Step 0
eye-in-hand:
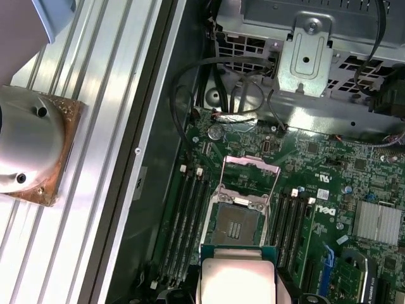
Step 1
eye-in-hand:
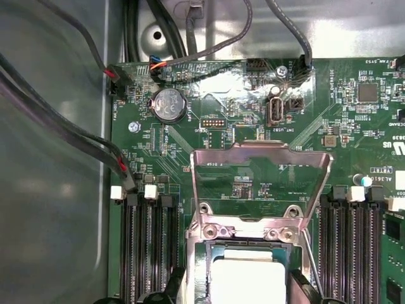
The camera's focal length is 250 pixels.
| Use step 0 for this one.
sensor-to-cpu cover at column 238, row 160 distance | 312 millimetres. |
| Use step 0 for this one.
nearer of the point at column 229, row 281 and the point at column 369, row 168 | The point at column 229, row 281. |
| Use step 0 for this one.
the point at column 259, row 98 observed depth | 329 millimetres. |
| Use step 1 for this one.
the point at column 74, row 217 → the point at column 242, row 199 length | 94 millimetres. |
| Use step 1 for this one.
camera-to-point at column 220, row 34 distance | 171 millimetres. |
